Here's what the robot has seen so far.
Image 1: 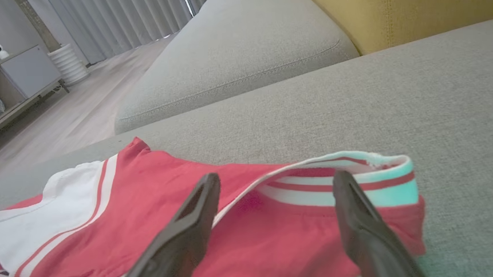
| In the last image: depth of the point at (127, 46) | 3.81 m. |
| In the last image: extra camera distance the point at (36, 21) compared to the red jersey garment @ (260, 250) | 2.99 m. |
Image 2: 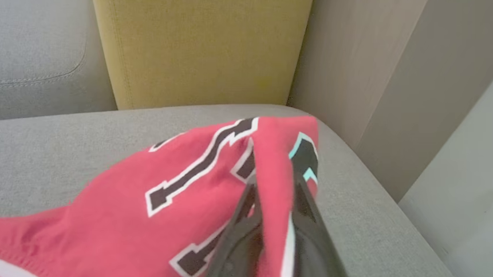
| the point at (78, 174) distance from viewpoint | 0.26 m. |
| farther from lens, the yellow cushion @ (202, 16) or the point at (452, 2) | The yellow cushion @ (202, 16). |
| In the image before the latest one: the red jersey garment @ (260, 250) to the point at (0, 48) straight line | 3.48 m. |
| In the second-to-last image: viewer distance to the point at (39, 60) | 2.77 m. |
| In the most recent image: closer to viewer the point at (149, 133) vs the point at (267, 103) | The point at (149, 133). |
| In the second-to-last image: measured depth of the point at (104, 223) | 0.21 m. |
